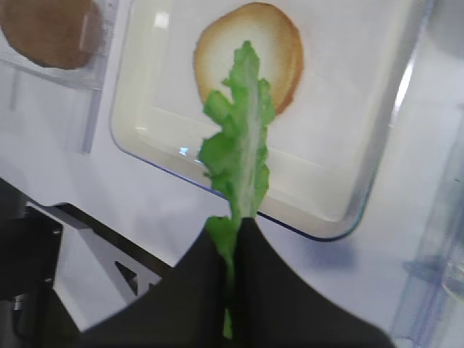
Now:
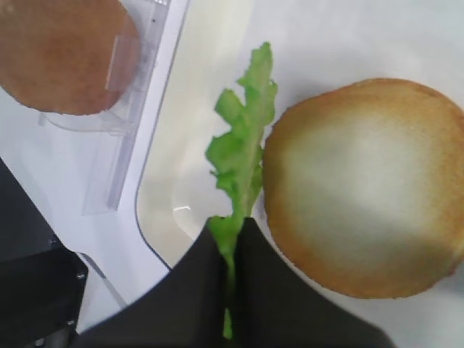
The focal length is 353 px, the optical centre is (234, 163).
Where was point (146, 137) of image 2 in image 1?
[110, 88]
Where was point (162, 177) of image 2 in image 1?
[126, 104]
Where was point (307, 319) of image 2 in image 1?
on the gripper
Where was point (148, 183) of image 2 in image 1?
[117, 107]
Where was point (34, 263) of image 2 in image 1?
[13, 225]
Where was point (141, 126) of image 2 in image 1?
[105, 82]
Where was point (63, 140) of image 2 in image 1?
[36, 116]
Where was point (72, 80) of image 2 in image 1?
[56, 42]
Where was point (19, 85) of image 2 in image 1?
[21, 42]
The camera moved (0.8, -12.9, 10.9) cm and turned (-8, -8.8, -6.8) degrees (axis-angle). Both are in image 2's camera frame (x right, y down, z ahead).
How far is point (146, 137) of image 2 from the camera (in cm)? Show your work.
Same point in image 1: (110, 88)
Lens distortion: small
Corrected for the turn = (110, 88) rotated by (8, 8.8, 6.8) degrees = (177, 27)
Disparity in y = 27 - 137 = -110 px
Pixels from centre = 27 - 163 = -136 px
Depth = (focal length · move down - pixels from centre · move ahead) / disparity = (353 · (-12.9) - (-136) · 10.9) / (-110) = (-4553.7 - (-1482.4)) / (-110) = -3071.3 / (-110) = 27.9 cm
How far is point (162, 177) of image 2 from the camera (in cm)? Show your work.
Same point in image 1: (126, 104)
Lens distortion: small
Corrected for the turn = (126, 104) rotated by (8, 8.8, 6.8) degrees = (191, 45)
Disparity in y = 45 - 177 = -132 px
Pixels from centre = 45 - 163 = -118 px
Depth = (focal length · move down - pixels from centre · move ahead) / disparity = (353 · (-12.9) - (-118) · 10.9) / (-132) = (-4553.7 - (-1286.2)) / (-132) = -3267.5 / (-132) = 24.8 cm
